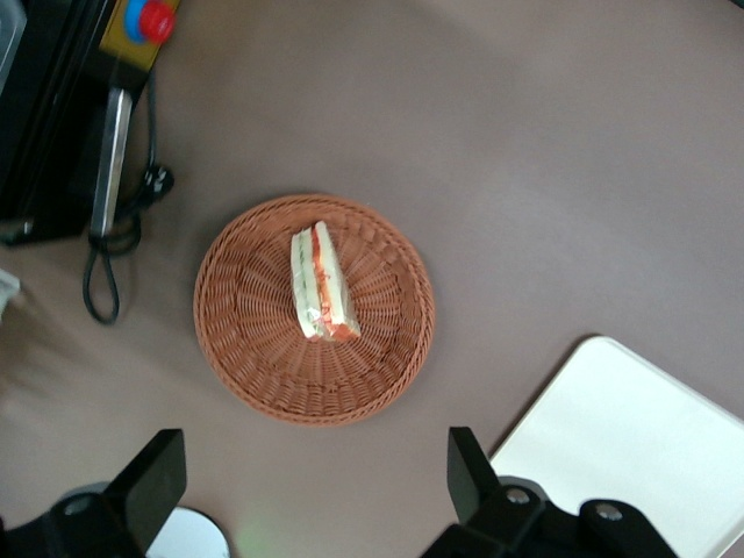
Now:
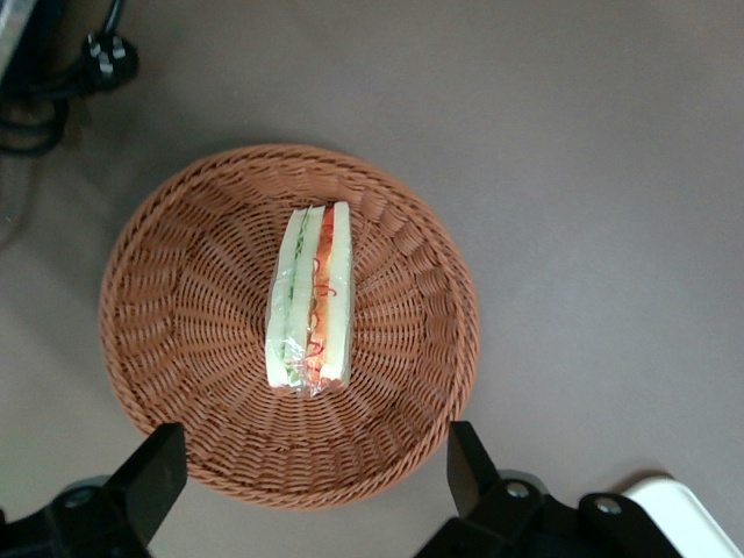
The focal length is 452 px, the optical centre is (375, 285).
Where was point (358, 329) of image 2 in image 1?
[355, 297]
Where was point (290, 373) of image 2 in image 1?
[315, 328]
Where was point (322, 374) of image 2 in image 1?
[333, 323]
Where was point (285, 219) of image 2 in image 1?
[289, 243]
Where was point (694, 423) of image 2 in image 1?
[601, 294]
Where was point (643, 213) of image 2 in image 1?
[516, 166]
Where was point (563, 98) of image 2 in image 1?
[438, 111]
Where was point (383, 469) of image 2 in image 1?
[398, 379]
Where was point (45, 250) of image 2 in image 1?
[150, 308]
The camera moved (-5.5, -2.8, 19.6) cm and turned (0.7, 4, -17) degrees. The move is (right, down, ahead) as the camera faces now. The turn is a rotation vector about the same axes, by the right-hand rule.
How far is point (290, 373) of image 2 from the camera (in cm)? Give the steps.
Match in image 1: (315, 328)
Lens distortion: small
Corrected for the turn = (315, 328) rotated by (-0.7, -4, 17) degrees = (272, 310)
Disparity in y = 310 − 373 = -63 px
Pixels from centre = 310 − 285 = 25 px
Depth = (focal length × move down − pixels from centre × move ahead) / disparity = (452 × (-2.8) − 25 × 19.6) / (-63) = (-1265.6 − 490) / (-63) = -1755.6 / (-63) = 27.9 cm
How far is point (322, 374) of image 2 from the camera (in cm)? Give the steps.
Match in image 1: (333, 323)
Lens distortion: small
Corrected for the turn = (333, 323) rotated by (-0.7, -4, 17) degrees = (291, 310)
Disparity in y = 310 − 374 = -64 px
Pixels from centre = 310 − 285 = 25 px
Depth = (focal length × move down − pixels from centre × move ahead) / disparity = (452 × (-2.8) − 25 × 19.6) / (-64) = (-1265.6 − 490) / (-64) = -1755.6 / (-64) = 27.4 cm
